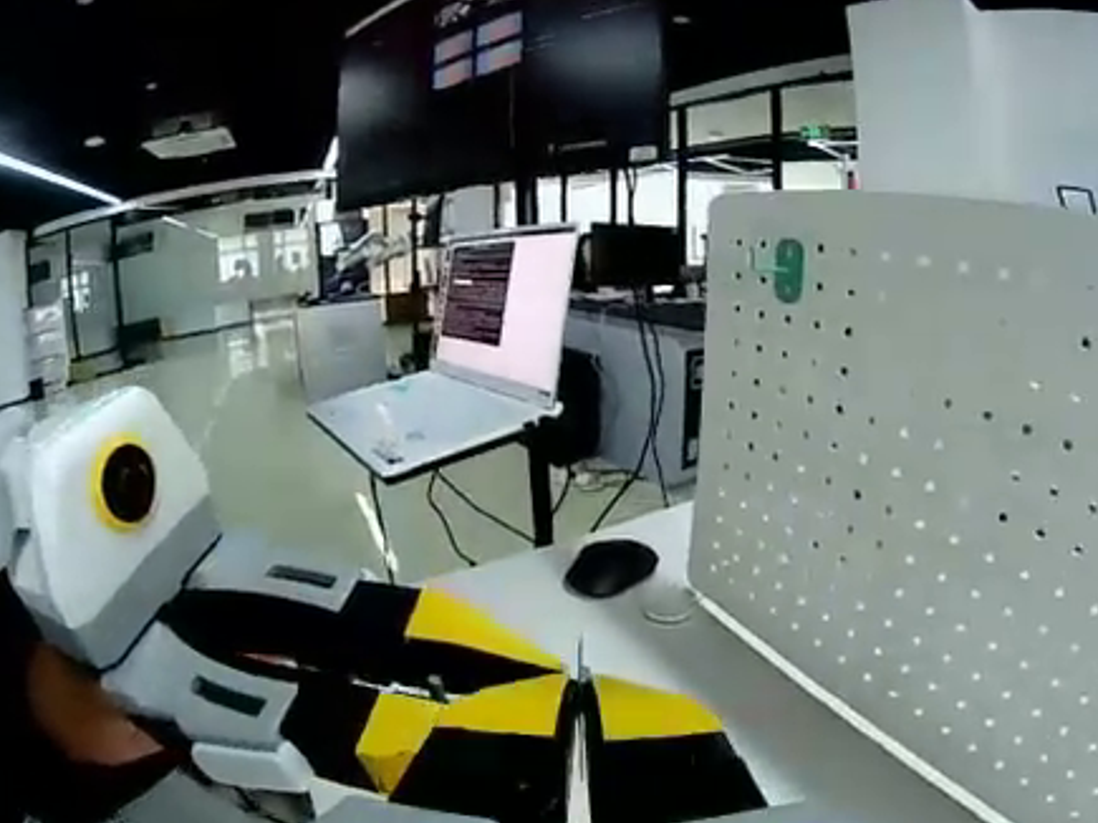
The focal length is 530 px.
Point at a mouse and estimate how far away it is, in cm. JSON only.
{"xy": [612, 566], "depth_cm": 53.0}
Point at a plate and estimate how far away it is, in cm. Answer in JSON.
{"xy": [995, 561], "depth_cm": 22.3}
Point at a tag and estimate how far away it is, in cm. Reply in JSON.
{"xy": [788, 268], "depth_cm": 33.3}
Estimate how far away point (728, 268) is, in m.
0.39
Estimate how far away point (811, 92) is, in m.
3.12
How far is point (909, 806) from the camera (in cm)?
23.8
